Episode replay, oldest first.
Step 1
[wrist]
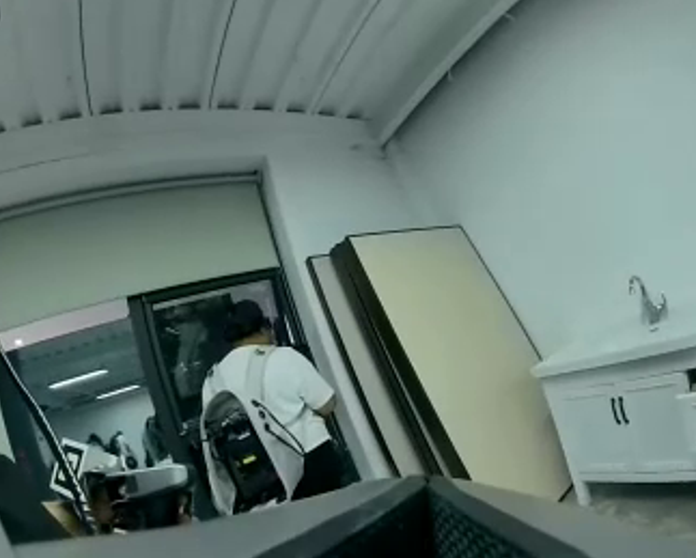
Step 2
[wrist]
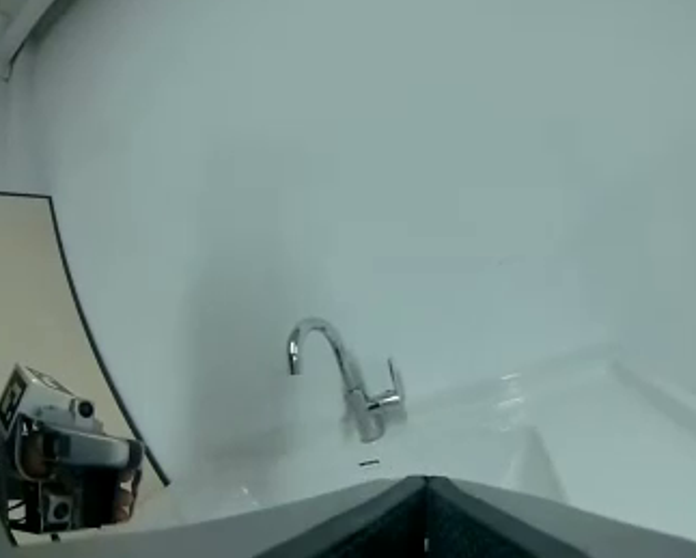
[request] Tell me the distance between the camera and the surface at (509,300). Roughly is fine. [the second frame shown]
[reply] About 0.6 m
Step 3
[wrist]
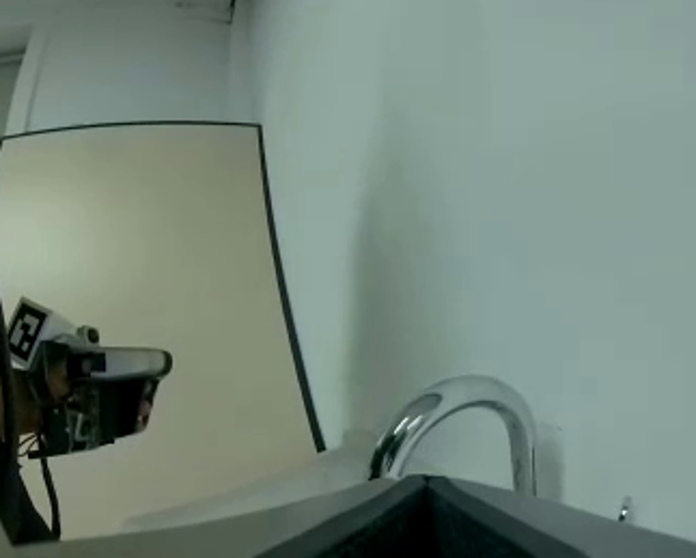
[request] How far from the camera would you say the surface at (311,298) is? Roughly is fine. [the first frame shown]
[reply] About 2.0 m
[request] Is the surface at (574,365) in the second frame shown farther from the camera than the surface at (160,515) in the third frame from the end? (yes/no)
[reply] Yes
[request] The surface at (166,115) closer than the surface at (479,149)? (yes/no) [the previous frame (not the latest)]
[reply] No
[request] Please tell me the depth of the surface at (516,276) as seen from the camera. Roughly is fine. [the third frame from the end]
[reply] About 1.9 m
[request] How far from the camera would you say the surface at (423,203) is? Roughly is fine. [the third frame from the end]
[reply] About 2.6 m
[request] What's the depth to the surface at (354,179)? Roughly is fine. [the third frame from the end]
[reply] About 2.5 m
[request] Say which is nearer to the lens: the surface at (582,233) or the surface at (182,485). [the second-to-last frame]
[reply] The surface at (582,233)
